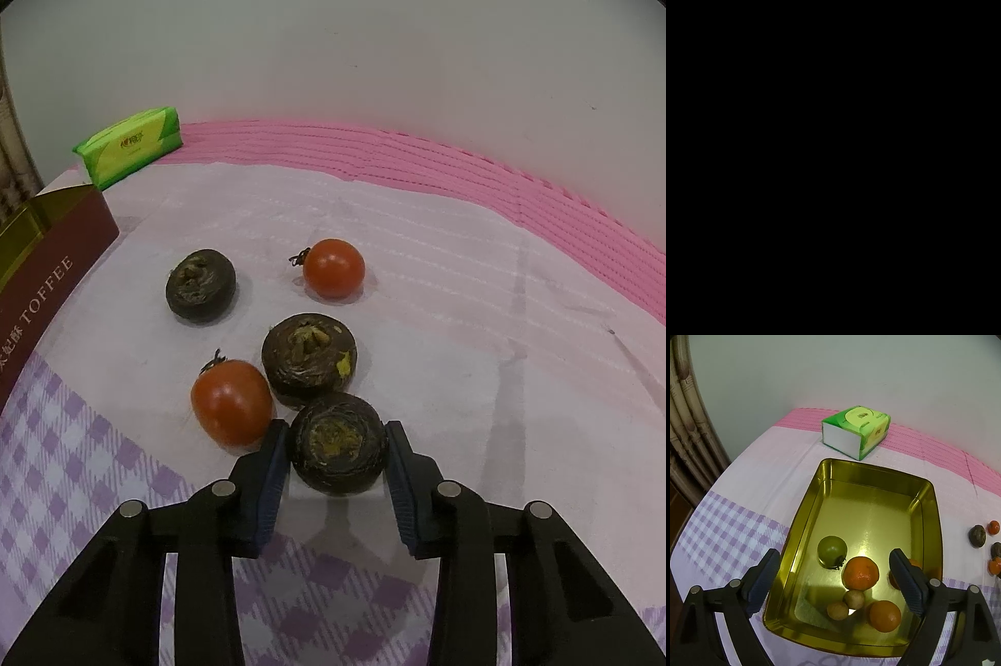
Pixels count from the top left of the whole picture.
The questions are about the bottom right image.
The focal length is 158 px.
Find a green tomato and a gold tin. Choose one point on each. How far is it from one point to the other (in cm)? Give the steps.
Green tomato: at (831, 551), depth ≈ 16.7 cm
Gold tin: at (928, 498), depth ≈ 21.3 cm
Difference across the image ≈ 16.0 cm
Depth difference = 21.3 - 16.7 = 4.6 cm
Straight-line distance = √(difference across the image² + depth difference²) = √(16.0² + 4.6²) = 16.6 cm
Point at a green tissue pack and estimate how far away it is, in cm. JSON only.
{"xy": [857, 431], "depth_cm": 25.1}
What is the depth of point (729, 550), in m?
0.194
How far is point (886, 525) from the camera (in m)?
0.220
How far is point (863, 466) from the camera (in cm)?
22.3
